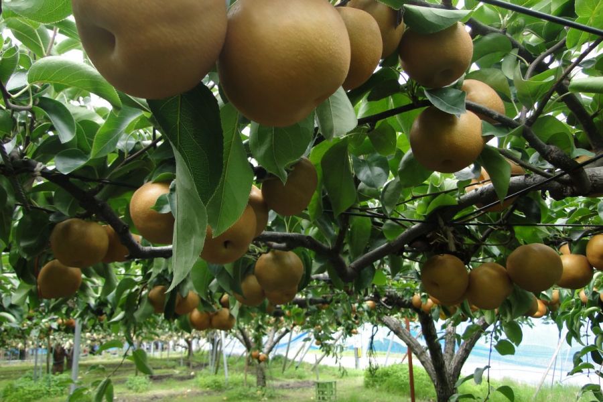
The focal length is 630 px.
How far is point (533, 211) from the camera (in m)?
1.293
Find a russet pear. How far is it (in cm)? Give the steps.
Pixel: (361, 45)
Edge pixels: (360, 9), (362, 83)
Span in pixels = √((362 - 360)² + (83 - 9)²) = 74 px
Real span ≈ 7.4 cm
Depth = focal length · real span / span in pixels = 630 · 7.4 / 74 = 63.0 cm
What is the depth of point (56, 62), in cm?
87.4
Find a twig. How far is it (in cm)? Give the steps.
Pixel: (524, 163)
Edge pixels: (498, 150), (549, 177)
Span in pixels = √((549 - 498)² + (177 - 150)²) = 58 px
Real span ≈ 8.7 cm
Depth = focal length · real span / span in pixels = 630 · 8.7 / 58 = 94.5 cm
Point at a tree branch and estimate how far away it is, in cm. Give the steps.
Pixel: (96, 209)
Edge pixels: (21, 159), (167, 257)
Span in pixels = √((167 - 21)² + (257 - 159)²) = 176 px
Real span ≈ 31.6 cm
Depth = focal length · real span / span in pixels = 630 · 31.6 / 176 = 113.1 cm
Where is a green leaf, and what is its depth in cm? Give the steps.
Pixel: (186, 224)
Edge pixels: (179, 153), (181, 281)
Span in pixels = √((181 - 179)² + (281 - 153)²) = 128 px
Real span ≈ 11.7 cm
Depth = focal length · real span / span in pixels = 630 · 11.7 / 128 = 57.6 cm
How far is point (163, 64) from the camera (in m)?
0.505
